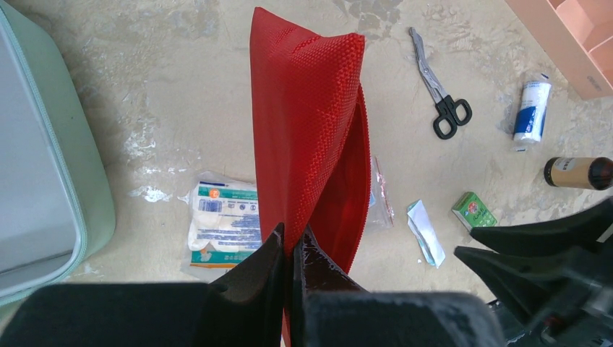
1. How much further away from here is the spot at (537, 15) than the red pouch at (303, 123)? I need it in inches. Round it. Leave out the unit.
12
